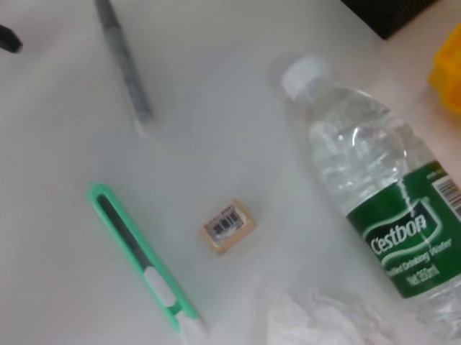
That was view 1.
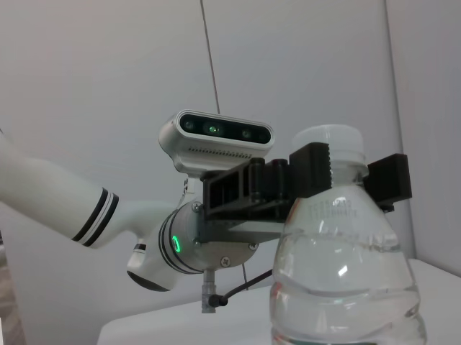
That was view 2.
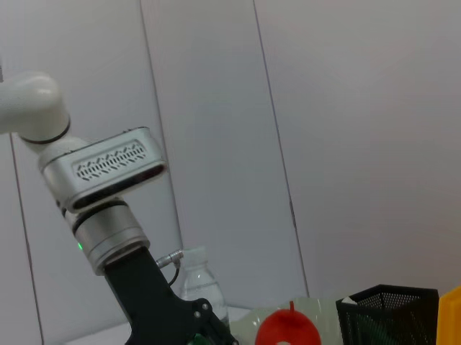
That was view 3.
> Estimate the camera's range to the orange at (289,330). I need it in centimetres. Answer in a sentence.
The camera is separated from the orange at (289,330) by 54.8 centimetres.
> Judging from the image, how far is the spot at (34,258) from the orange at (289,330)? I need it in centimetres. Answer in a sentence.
From the spot at (34,258) to the orange at (289,330) it is 56.5 centimetres.
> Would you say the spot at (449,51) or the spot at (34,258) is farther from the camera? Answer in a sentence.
Comparing the spot at (449,51) with the spot at (34,258), the object at greater depth is the spot at (34,258).
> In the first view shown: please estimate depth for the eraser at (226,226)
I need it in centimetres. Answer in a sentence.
The eraser at (226,226) lies at roughly 27.3 centimetres from the camera.
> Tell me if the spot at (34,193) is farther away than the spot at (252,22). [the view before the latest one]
no
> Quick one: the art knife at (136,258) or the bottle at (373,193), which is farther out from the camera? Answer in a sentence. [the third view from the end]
Out of the bottle at (373,193) and the art knife at (136,258), the one further from the camera is the art knife.
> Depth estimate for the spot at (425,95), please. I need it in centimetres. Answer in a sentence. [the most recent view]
The camera sees the spot at (425,95) at a depth of 56.3 centimetres.
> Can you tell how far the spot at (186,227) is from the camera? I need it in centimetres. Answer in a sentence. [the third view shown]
Relative to the camera, the spot at (186,227) sits at a depth of 104.1 centimetres.
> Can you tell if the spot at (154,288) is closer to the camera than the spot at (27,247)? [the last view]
yes
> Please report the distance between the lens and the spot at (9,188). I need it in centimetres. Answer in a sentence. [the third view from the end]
The depth of the spot at (9,188) is 31.2 centimetres.
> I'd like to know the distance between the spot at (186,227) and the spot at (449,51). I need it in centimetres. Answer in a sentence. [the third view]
A straight line from the spot at (186,227) to the spot at (449,51) would be 69.0 centimetres long.
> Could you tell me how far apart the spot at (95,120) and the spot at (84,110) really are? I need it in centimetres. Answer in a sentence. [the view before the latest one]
The spot at (95,120) and the spot at (84,110) are 2.4 centimetres apart.
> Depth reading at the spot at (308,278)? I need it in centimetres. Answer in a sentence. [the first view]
Seen from the camera, the spot at (308,278) lies at a depth of 26.8 centimetres.
